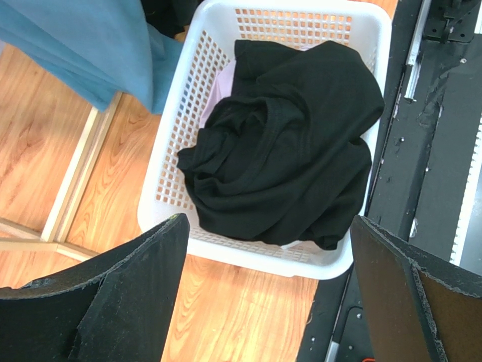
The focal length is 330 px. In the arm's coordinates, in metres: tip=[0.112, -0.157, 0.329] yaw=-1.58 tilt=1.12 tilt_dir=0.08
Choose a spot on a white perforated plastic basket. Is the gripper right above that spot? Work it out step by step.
White perforated plastic basket: at (298, 23)
Where the gripper would land: (309, 249)
Error right in the picture ~ -0.006 m
Error up in the picture ~ 0.309 m
Picture right, in the arm's axes = (cos(yaw), sin(yaw)) = (cos(-1.58), sin(-1.58)) = (-0.009, -1.000)
Picture up, in the arm's axes = (-sin(yaw), cos(yaw)) = (1.000, -0.009)
Move = error right * picture right + error up * picture up = -0.006 * (-0.009, -1.000) + 0.309 * (1.000, -0.009) = (0.309, 0.003) m
Target = tip + move = (0.112, -0.157) + (0.309, 0.003) = (0.421, -0.154) m
Distance to move = sqrt(0.309**2 + 0.003**2) = 0.309 m
Lined up (within 0.02 m)? 0.309 >= 0.02, so no
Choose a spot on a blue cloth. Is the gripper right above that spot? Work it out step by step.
Blue cloth: at (91, 40)
Where the gripper would land: (309, 249)
Error right in the picture ~ -0.270 m
Error up in the picture ~ 0.262 m
Picture right, in the arm's axes = (cos(yaw), sin(yaw)) = (cos(-1.58), sin(-1.58)) = (-0.009, -1.000)
Picture up, in the arm's axes = (-sin(yaw), cos(yaw)) = (1.000, -0.009)
Move = error right * picture right + error up * picture up = -0.270 * (-0.009, -1.000) + 0.262 * (1.000, -0.009) = (0.264, 0.268) m
Target = tip + move = (0.112, -0.157) + (0.264, 0.268) = (0.376, 0.111) m
Distance to move = sqrt(0.264**2 + 0.268**2) = 0.376 m
Lined up (within 0.02 m)? 0.376 >= 0.02, so no
